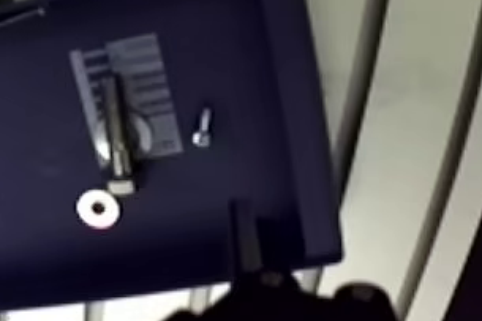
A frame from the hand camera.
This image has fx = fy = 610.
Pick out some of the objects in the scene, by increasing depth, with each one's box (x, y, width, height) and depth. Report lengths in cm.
1. small silver screw: [191, 106, 21, 43], 24.0 cm
2. silver metal washer: [93, 112, 60, 54], 24.6 cm
3. silver metal washer: [76, 190, 44, 39], 26.0 cm

